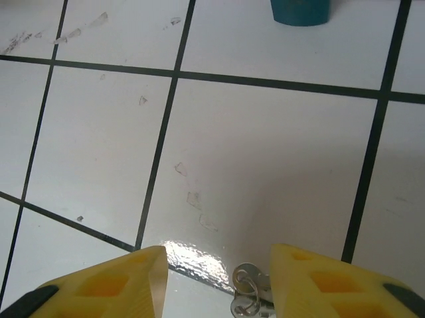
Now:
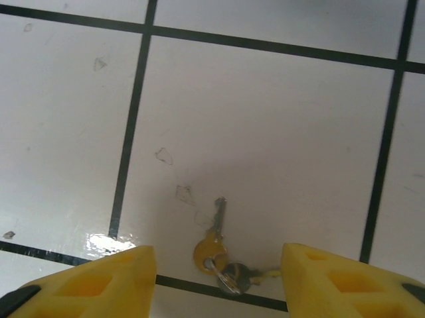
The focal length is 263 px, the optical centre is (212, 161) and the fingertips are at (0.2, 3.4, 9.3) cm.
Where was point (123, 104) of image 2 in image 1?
[156, 129]
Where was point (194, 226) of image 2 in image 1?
[199, 226]
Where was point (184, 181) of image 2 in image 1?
[194, 189]
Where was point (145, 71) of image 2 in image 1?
[172, 105]
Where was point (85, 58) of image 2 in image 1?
[134, 96]
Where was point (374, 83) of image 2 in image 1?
[359, 112]
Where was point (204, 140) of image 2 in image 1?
[210, 157]
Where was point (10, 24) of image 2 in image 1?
[91, 75]
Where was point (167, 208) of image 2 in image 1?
[180, 209]
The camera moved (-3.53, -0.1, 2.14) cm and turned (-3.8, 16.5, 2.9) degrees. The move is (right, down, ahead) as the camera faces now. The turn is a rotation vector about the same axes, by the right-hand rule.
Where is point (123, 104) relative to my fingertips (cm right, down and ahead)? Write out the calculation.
Same point in image 1: (156, 129)
Lens distortion: small
Without the rotation = (156, 129) rotated by (3.8, -16.5, -2.9) degrees = (66, 112)
Disparity in x = 66 - 123 = -57 px
Pixels from centre = 66 - 212 = -146 px
Depth = (focal length · move right - pixels from centre · move ahead) / disparity = (263 · (-3.53) - (-146) · 2.14) / (-57) = (-928.39 - (-312.44)) / (-57) = -615.95 / (-57) = 10.8 cm
Right of the camera = (x - centre x) · depth / focal length = (123 - 212) · 10.8 / 263 = -3.7 cm
Down from the camera = (y - centre y) · depth / focal length = (104 - 161) · 10.8 / 263 = -2.3 cm
Offset = (right, down, depth) - fingertips = (-3.7, -2.3, 10.8) - (0.2, 3.4, 9.3) = (-3.9, -5.7, 1.5) cm
Would closing now pinch that exact spot? no
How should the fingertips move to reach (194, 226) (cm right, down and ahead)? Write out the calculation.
Same point in image 1: (199, 226)
Lens distortion: small
Without the rotation = (199, 226) rotated by (3.8, -16.5, -2.9) degrees = (124, 213)
Disparity in x = 124 - 194 = -70 px
Pixels from centre = 124 - 212 = -88 px
Depth = (focal length · move right - pixels from centre · move ahead) / disparity = (263 · (-3.53) - (-88) · 2.14) / (-70) = (-928.39 - (-188.32)) / (-70) = -740.07 / (-70) = 10.6 cm
Right of the camera = (x - centre x) · depth / focal length = (194 - 212) · 10.6 / 263 = -0.7 cm
Down from the camera = (y - centre y) · depth / focal length = (226 - 161) · 10.6 / 263 = 2.6 cm
Offset = (right, down, depth) - fingertips = (-0.7, 2.6, 10.6) - (0.2, 3.4, 9.3) = (-0.9, -0.8, 1.3) cm
Would closing now pinch that exact spot? no
